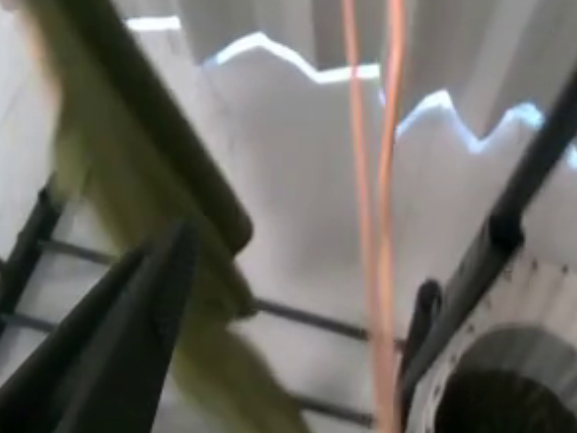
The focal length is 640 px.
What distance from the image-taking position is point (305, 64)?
1.34 metres

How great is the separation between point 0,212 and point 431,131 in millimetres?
833

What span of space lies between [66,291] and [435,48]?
78.5cm

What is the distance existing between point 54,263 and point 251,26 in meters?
0.59

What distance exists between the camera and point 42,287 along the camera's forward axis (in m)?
1.21

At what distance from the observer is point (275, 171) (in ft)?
4.19

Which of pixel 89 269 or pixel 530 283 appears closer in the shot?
pixel 530 283

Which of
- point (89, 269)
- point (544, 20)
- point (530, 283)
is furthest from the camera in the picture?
point (89, 269)

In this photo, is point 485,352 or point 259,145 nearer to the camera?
point 485,352

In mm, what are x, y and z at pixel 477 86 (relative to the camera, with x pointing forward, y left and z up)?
(1171, -355, 245)

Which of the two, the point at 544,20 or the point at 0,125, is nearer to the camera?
the point at 544,20

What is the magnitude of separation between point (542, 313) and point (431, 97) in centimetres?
59.9

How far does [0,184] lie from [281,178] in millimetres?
523

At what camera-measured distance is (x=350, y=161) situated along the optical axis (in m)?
1.27

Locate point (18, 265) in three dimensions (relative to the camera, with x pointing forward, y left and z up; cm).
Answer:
(120.3, 46.4, -8.9)

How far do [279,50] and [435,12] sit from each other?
401 mm

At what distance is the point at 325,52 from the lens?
4.183 feet

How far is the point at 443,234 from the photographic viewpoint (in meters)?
1.20

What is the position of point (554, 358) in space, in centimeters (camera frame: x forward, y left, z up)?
(86.1, -38.1, -20.3)

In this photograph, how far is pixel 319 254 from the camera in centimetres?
120.5

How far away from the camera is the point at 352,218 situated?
4.031 feet

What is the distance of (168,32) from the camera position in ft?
4.61

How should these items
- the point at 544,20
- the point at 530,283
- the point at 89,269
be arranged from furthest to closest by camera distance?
the point at 89,269
the point at 544,20
the point at 530,283
